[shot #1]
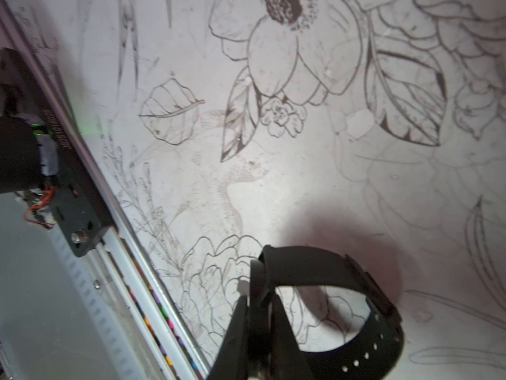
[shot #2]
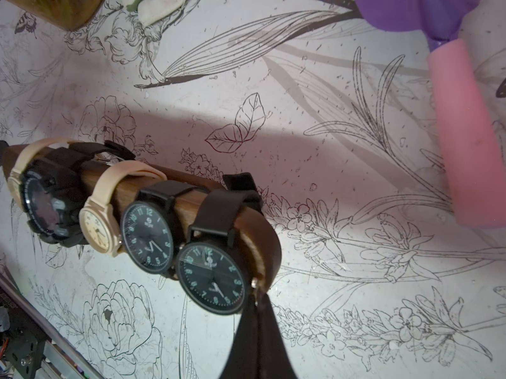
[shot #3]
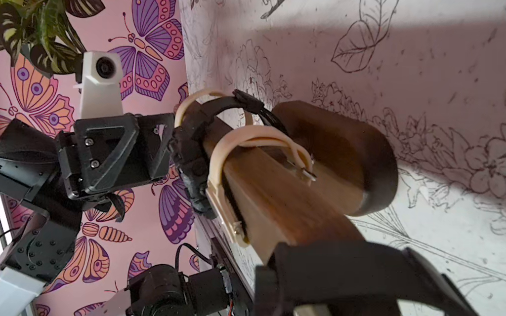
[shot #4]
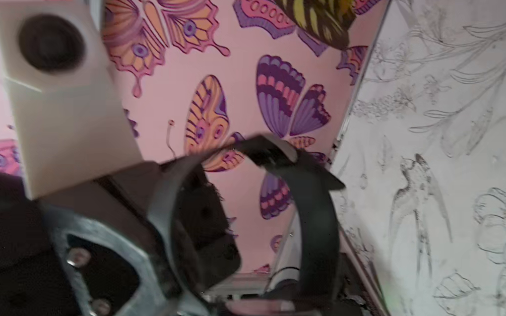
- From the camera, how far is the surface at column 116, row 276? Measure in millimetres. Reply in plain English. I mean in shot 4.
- The surface at column 116, row 276 sits about 149 millimeters away.
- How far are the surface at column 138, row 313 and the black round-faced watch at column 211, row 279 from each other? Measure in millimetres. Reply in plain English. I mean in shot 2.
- 202 millimeters or so.
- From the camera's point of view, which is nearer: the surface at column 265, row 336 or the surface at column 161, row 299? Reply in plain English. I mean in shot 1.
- The surface at column 265, row 336.
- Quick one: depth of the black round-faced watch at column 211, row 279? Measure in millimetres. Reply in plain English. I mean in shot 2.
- Somewhere near 107 millimeters.
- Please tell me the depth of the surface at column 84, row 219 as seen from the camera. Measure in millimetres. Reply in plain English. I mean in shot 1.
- Depth: 198 millimeters.
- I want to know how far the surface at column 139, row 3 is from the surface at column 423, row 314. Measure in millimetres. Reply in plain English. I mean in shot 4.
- ~524 millimeters
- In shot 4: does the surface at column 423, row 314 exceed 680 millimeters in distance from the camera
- No.
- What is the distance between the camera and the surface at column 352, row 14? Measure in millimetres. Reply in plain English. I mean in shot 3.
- Depth: 189 millimeters.
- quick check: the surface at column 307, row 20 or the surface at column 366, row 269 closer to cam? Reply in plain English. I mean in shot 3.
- Looks like the surface at column 366, row 269.
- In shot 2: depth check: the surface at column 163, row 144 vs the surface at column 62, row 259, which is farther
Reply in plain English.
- My answer is the surface at column 62, row 259.
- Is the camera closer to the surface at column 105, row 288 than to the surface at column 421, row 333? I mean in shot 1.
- No.
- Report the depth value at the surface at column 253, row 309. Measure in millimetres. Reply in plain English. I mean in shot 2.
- 84 millimeters.
